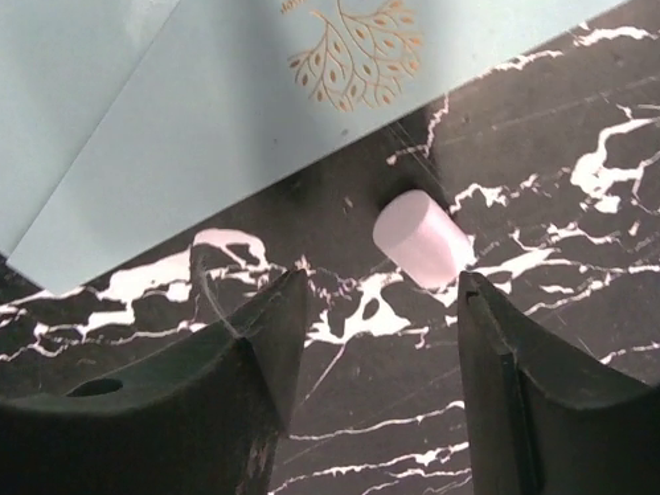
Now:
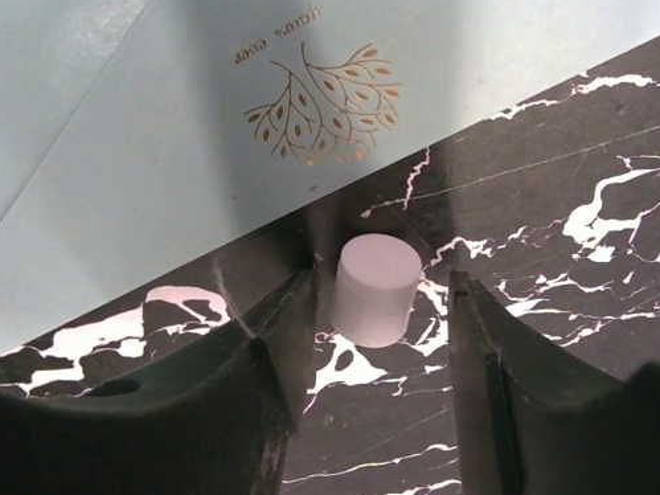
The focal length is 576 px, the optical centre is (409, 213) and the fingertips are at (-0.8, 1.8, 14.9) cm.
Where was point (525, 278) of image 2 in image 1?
[537, 227]
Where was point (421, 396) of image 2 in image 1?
[442, 349]
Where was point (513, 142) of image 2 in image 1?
[523, 91]
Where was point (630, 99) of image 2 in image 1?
[627, 51]
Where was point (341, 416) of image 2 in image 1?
[367, 368]
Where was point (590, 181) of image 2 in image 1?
[594, 131]
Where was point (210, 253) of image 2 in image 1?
[253, 196]
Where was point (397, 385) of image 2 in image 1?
[420, 337]
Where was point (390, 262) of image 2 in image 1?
[412, 213]
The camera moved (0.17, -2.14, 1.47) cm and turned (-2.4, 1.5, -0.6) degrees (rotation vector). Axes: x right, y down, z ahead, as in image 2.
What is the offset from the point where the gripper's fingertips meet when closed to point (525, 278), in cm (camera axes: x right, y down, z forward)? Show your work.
Match in image 1: (537, 227)
Lens distortion: small
Corrected for the turn = (537, 227) rotated by (2.4, -1.5, 0.6) degrees = (521, 204)
Shift in y = 204 - 278 = -74 px
Pixels from centre = 204 - 213 = -9 px
Depth = (focal length × move down - pixels from centre × move ahead) / shift = (576 × (-2.14) - (-9) × 1.47) / (-74) = (-1232.64 - (-13.23)) / (-74) = -1219.41 / (-74) = 16.5 cm
Right of the camera = (x - centre x) × depth / focal length = (525 - 409) × 16.5 / 576 = 3.3 cm
Down from the camera = (y - centre y) × depth / focal length = (278 - 213) × 16.5 / 576 = 1.9 cm
From the fingertips = (right, down, depth) - fingertips = (3.3, 1.9, 16.5) - (-0.8, 1.8, 14.9) = (4.1, 0.1, 1.6) cm
Between the fingers? maybe
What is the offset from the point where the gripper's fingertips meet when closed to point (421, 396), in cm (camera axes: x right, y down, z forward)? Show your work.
Match in image 1: (442, 349)
Lens distortion: small
Corrected for the turn = (442, 349) rotated by (2.4, -1.5, 0.6) degrees = (425, 324)
Shift in y = 324 - 396 = -72 px
Pixels from centre = 324 - 213 = 111 px
Depth = (focal length × move down - pixels from centre × move ahead) / shift = (576 × (-2.14) - 111 × 1.47) / (-72) = (-1232.64 - 163.17) / (-72) = -1395.81 / (-72) = 19.4 cm
Right of the camera = (x - centre x) × depth / focal length = (421 - 409) × 19.4 / 576 = 0.4 cm
Down from the camera = (y - centre y) × depth / focal length = (396 - 213) × 19.4 / 576 = 6.2 cm
From the fingertips = (right, down, depth) - fingertips = (0.4, 6.2, 19.4) - (-0.8, 1.8, 14.9) = (1.2, 4.4, 4.5) cm
Between the fingers? no
